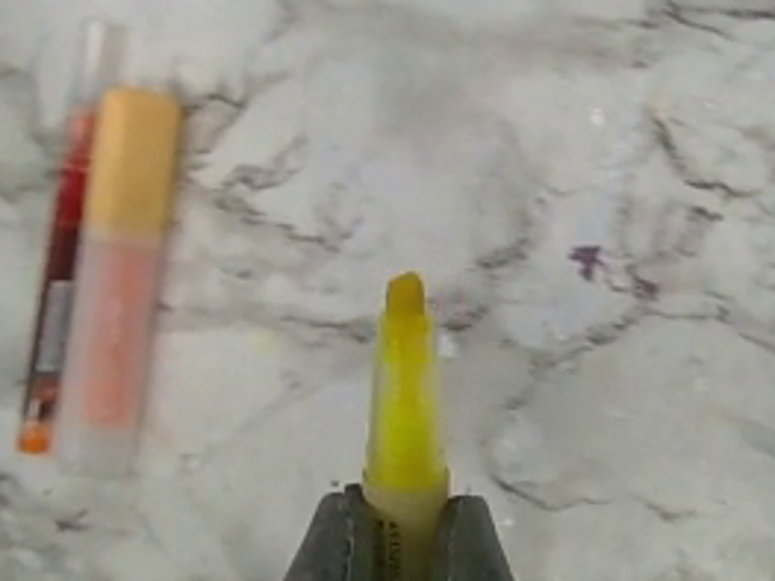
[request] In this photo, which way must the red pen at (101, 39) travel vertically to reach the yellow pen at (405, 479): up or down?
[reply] down
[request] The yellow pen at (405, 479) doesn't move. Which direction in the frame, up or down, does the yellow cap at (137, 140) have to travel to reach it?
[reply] down
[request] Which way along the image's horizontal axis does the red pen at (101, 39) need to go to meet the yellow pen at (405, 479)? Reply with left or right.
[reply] right
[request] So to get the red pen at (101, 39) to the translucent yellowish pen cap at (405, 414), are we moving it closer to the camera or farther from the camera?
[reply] closer
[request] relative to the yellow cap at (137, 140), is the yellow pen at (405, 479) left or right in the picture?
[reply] right
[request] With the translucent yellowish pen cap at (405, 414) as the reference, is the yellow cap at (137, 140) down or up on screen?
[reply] up
